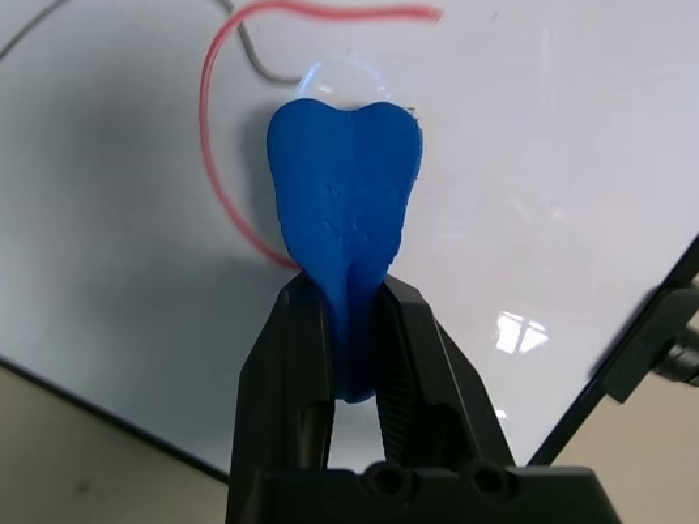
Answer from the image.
Q1. Say the depth of the red scribble seen at (205, 137). Measure in inches. Answer in a sentence.
A1. From where the picture was taken, the red scribble seen at (205, 137) is about 6 inches away.

Q2. What distance separates the eraser seen at (345, 199) from the camera in inches? Answer in a sentence.
A2. The distance between the lens and the eraser seen at (345, 199) is 5 inches.

Q3. How far does the spot at pixel (169, 106) lie from the point of view of this shot in inches? Answer in a sentence.
A3. Relative to the camera, the spot at pixel (169, 106) sits at a depth of 6 inches.

Q4. What depth does the camera see the spot at pixel (613, 204) at in inches? Answer in a sentence.
A4. The distance from the camera to the spot at pixel (613, 204) is 6 inches.

Q5. Please tell me the depth of the spot at pixel (682, 62) as seen from the camera. Measure in inches. Answer in a sentence.
A5. The spot at pixel (682, 62) has a depth from the camera of 6 inches.

Q6. The red scribble seen at (205, 137) is how far from the eraser seen at (345, 199) in inches? Answer in a sentence.
A6. The 3D distance between the eraser seen at (345, 199) and the red scribble seen at (205, 137) comes to 2 inches.

Q7. the spot at pixel (324, 523) or the spot at pixel (254, 426) nearer to camera
Answer in a sentence.
A7. Out of the spot at pixel (324, 523) and the spot at pixel (254, 426), closest to the camera is the spot at pixel (324, 523).

Q8. So how far away from us is the spot at pixel (68, 388) in this picture in inches? Answer in a sentence.
A8. The spot at pixel (68, 388) sits 7 inches from the camera.

